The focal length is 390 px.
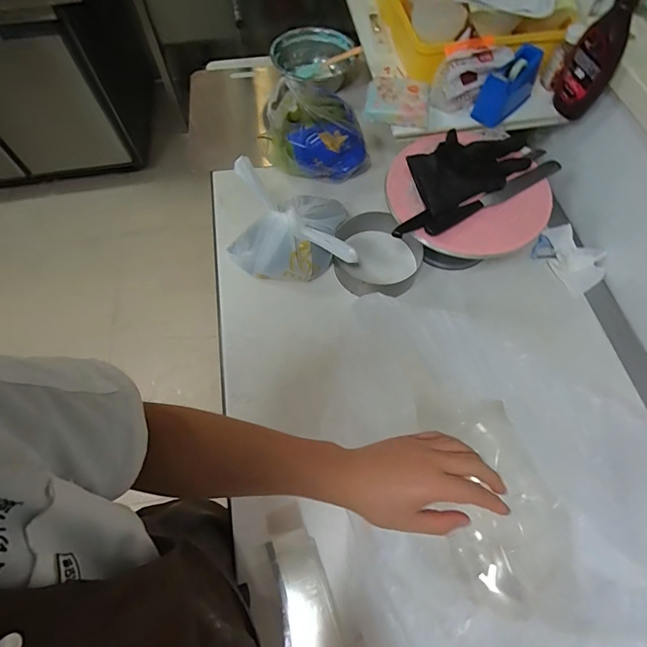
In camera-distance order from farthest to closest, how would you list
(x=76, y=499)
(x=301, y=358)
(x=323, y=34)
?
(x=323, y=34) > (x=301, y=358) > (x=76, y=499)

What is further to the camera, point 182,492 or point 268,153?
point 268,153

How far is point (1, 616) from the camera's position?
172mm

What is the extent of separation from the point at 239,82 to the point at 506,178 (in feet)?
2.841

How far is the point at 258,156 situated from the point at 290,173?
81mm

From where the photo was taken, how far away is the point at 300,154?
2.789 ft

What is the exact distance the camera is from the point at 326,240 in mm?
701

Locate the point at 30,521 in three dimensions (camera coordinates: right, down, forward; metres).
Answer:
(-0.151, 0.102, 0.201)

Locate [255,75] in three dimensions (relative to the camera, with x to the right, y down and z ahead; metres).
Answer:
(-0.225, -0.818, 1.287)

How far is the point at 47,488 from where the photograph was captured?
0.201 metres

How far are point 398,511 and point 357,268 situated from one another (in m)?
0.535

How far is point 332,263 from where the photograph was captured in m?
0.778

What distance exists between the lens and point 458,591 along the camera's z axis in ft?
1.509

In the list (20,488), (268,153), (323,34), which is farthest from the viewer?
(323,34)

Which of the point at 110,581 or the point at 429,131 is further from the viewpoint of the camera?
the point at 429,131

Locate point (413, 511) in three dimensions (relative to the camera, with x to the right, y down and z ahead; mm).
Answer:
(84, 174, 363)

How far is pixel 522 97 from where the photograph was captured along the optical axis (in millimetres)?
788

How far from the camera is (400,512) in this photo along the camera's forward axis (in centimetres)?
36.4

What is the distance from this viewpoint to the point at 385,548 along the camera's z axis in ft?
1.572

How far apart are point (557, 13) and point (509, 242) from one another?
49.9 cm

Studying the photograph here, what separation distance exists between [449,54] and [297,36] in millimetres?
568

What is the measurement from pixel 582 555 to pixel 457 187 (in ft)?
1.840

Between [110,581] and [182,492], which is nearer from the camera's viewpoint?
[110,581]
